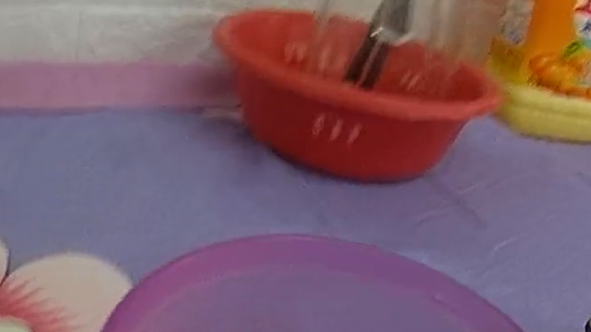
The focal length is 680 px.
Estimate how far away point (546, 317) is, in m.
0.29
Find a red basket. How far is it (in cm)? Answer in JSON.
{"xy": [395, 129], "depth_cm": 35.3}
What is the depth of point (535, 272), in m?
0.33
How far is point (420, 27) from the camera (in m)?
0.38
